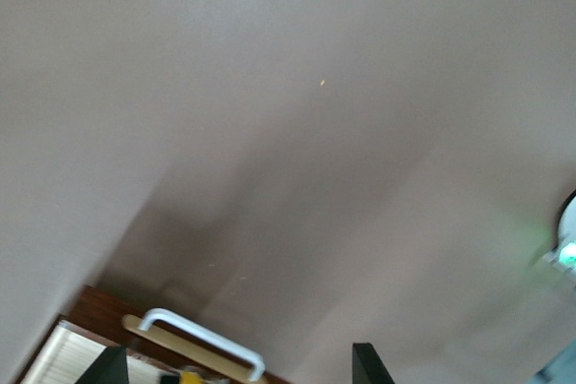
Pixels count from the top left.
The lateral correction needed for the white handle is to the left.
